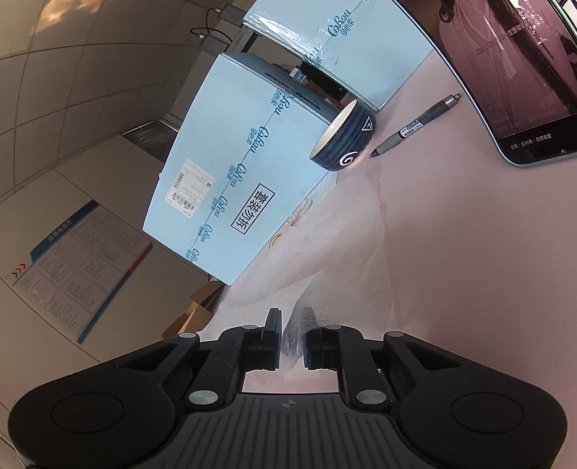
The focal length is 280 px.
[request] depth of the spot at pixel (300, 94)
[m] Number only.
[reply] 0.470
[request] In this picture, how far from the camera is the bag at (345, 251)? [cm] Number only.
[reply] 23.8
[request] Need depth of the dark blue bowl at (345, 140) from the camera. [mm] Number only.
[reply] 345
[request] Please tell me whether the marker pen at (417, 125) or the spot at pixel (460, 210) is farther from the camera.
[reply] marker pen at (417, 125)
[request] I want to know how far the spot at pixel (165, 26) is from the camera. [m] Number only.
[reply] 2.328
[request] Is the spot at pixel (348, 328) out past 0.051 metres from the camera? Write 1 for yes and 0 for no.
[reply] 1
